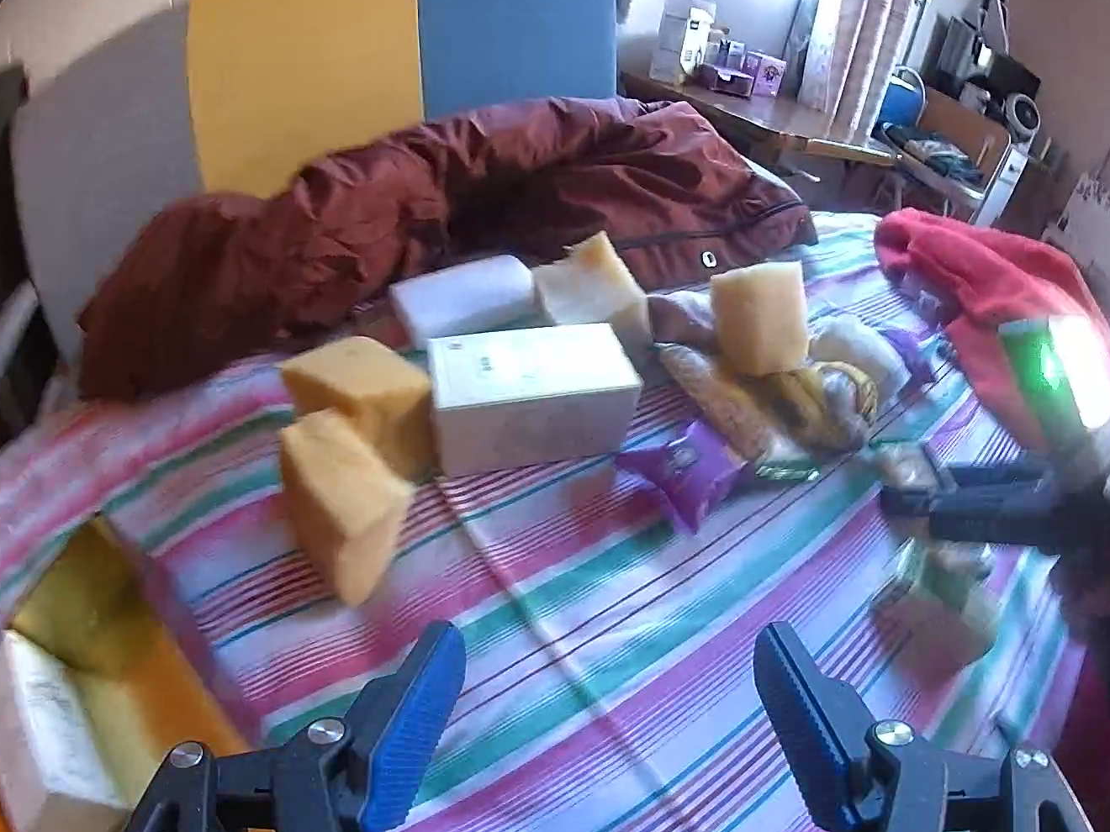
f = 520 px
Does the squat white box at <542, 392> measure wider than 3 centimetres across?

yes

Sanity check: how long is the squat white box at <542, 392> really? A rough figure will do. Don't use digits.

ten centimetres

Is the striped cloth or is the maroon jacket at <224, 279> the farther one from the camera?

the maroon jacket

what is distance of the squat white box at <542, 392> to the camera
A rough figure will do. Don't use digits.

twenty-three centimetres

